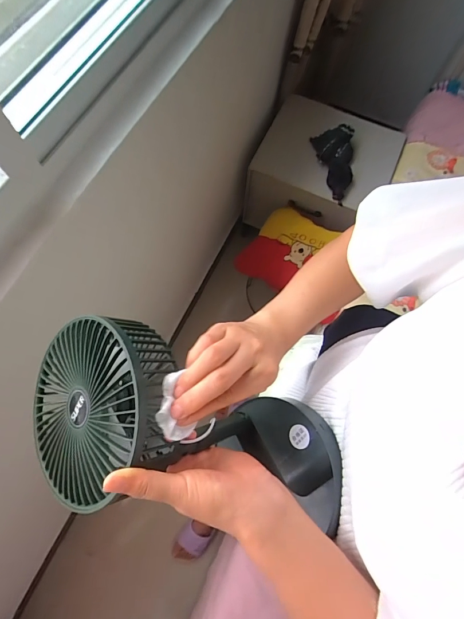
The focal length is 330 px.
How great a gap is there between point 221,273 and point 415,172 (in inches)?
32.18

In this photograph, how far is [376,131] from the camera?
120.7 cm

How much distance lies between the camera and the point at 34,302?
1.203 m

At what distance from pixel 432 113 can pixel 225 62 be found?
2.644 ft

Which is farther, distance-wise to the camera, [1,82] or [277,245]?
[277,245]

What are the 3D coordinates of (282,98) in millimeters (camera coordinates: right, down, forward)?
(191, -797, 1263)

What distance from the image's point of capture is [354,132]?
1.168 meters

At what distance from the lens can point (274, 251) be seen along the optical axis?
3.749 ft

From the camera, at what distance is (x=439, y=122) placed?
4.055 feet

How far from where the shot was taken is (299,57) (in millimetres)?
1162

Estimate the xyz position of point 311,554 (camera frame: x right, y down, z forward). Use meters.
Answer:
(0.065, 0.199, 0.272)

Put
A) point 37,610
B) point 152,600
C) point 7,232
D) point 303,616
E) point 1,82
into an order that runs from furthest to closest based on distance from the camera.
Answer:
1. point 152,600
2. point 37,610
3. point 1,82
4. point 7,232
5. point 303,616

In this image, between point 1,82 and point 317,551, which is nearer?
point 317,551

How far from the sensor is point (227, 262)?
4.952 feet

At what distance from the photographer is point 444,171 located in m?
1.158

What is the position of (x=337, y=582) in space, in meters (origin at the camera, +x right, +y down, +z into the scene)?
(0.086, 0.223, 0.274)

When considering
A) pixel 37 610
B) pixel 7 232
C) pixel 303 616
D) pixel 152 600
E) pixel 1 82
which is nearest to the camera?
pixel 303 616

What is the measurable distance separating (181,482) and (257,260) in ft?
3.138

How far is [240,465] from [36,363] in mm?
1146

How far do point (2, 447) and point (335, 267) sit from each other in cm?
118.1

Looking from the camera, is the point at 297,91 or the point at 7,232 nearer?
the point at 7,232

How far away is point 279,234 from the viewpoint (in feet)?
3.785

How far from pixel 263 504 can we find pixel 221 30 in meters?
1.017
